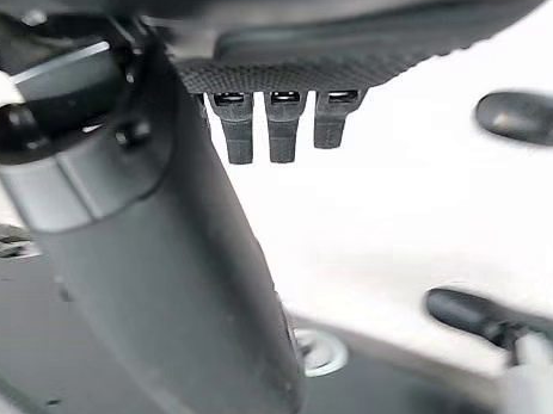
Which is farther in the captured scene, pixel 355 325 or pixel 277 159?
pixel 355 325

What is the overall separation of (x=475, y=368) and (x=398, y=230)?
0.241 m

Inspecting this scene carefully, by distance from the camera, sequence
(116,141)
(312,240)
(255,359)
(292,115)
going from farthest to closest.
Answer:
1. (312,240)
2. (292,115)
3. (255,359)
4. (116,141)

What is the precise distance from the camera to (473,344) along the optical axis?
59.4 centimetres

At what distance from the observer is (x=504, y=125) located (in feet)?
1.667

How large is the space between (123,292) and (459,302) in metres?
0.620

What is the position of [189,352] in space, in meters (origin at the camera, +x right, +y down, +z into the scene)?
(-0.015, 0.025, 0.061)

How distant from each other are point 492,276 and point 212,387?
1.963 ft

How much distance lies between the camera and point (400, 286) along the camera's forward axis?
0.612m

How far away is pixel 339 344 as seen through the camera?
2.090 ft

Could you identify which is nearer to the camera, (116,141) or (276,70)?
(116,141)

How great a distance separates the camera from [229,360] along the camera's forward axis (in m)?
0.065

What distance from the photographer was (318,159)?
0.614 m

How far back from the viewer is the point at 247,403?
70mm

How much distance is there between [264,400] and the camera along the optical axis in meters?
0.073

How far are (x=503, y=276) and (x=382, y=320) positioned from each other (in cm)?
18.9

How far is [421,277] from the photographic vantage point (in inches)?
23.58

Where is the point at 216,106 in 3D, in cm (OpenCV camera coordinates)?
(-2.4, -4.0, 14.0)

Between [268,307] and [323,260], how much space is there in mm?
589

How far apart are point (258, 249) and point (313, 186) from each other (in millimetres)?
563

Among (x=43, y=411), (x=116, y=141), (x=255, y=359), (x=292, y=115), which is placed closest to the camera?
(x=116, y=141)

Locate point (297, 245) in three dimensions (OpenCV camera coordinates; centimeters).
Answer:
(3.6, 6.8, 66.2)
